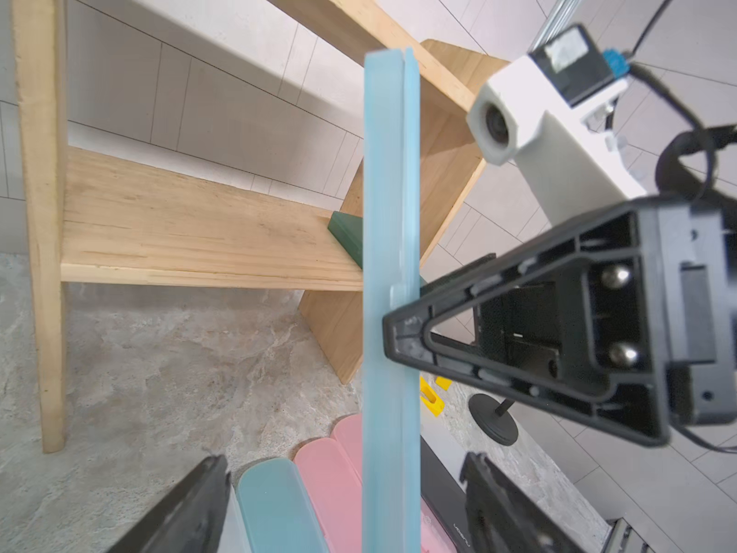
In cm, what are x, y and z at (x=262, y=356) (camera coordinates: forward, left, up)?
(48.2, 17.2, -12.2)

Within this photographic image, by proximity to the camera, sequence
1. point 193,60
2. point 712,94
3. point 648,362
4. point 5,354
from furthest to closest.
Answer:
point 712,94 > point 193,60 > point 5,354 > point 648,362

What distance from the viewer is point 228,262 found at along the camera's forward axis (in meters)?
0.277

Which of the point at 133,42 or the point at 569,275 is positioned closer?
the point at 569,275

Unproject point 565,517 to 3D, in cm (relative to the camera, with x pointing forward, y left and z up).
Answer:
(54.3, -34.1, -39.2)

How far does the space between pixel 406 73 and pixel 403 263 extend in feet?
0.248

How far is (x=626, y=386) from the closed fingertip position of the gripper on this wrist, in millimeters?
95

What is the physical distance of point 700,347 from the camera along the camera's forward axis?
10.4 cm

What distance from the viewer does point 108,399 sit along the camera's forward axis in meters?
0.328

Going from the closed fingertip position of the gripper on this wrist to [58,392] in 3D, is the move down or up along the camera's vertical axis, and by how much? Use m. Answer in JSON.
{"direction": "down", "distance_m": 0.037}

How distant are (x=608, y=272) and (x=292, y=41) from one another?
0.544 m

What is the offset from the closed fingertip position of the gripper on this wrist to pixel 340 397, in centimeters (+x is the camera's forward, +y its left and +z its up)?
(40.8, 4.1, -13.3)

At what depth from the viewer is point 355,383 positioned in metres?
0.539

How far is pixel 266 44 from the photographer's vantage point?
467mm

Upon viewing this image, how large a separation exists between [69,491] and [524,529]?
386 mm

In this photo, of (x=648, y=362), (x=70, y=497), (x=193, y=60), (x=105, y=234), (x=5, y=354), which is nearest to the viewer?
(x=648, y=362)

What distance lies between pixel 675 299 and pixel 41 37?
274mm

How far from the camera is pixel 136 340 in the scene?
397mm

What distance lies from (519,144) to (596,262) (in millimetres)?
57

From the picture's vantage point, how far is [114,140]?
1.435 ft

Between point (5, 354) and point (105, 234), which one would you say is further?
point (5, 354)

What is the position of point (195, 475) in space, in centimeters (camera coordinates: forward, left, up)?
(7.8, 4.7, -5.0)

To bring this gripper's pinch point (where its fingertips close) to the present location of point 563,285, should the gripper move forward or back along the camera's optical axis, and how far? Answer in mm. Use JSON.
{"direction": "forward", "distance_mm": 24}

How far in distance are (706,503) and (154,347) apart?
93.9 centimetres

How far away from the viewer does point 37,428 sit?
0.277m

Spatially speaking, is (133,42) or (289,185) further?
(289,185)

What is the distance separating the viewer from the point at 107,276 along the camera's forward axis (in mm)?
210
